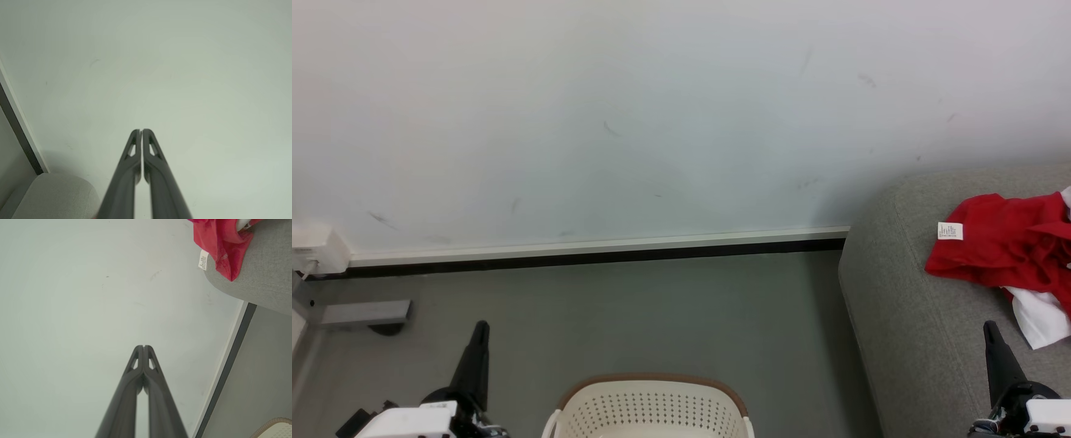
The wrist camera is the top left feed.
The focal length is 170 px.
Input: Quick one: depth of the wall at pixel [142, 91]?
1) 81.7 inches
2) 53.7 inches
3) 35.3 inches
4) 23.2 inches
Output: 4
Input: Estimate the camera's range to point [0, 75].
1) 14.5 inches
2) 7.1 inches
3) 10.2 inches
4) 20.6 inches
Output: 4
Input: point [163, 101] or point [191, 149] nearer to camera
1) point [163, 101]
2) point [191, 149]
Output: 1
